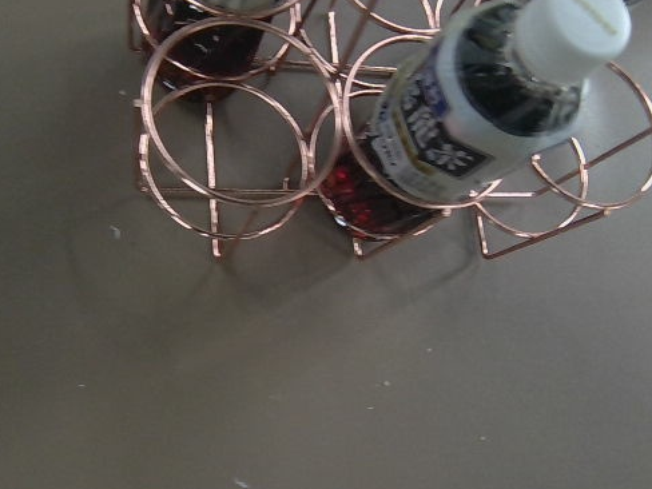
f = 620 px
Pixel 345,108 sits 0.28 m from the camera.
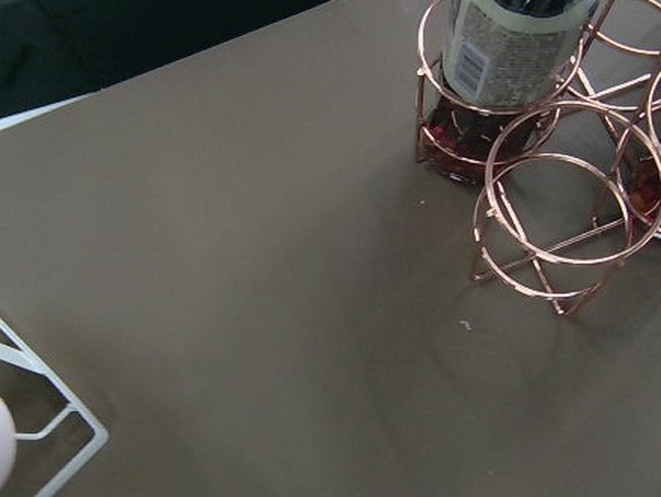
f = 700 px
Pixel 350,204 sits 0.47 m from the camera.
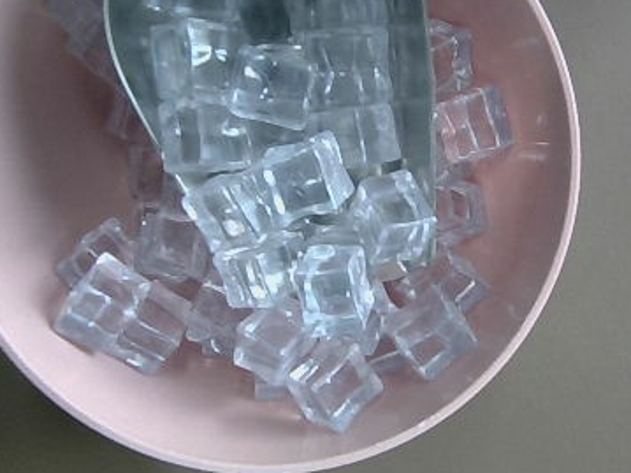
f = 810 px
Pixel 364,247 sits 0.27 m from the camera.
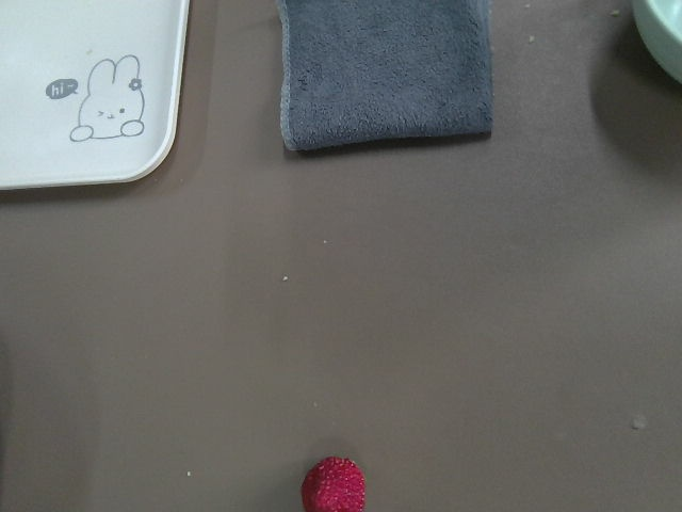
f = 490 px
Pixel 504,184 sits 0.27 m from the camera.
